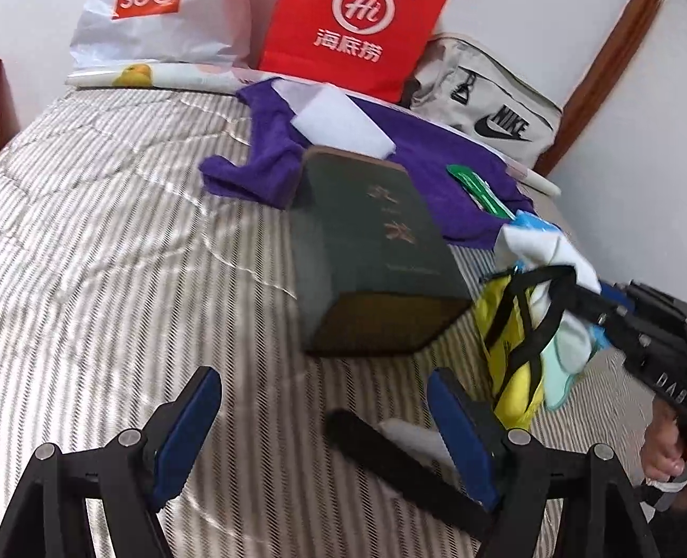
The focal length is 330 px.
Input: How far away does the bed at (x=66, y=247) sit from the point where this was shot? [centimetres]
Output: It's roughly 15.3 cm from the lens.
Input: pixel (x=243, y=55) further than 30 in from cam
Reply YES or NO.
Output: NO
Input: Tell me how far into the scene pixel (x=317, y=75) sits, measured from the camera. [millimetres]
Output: Roughly 409 mm.
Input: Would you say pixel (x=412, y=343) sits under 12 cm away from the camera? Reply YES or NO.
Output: NO
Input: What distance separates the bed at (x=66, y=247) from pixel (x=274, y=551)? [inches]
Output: Looks like 8.4 in.
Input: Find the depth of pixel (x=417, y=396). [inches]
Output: I'd estimate 7.3 in.
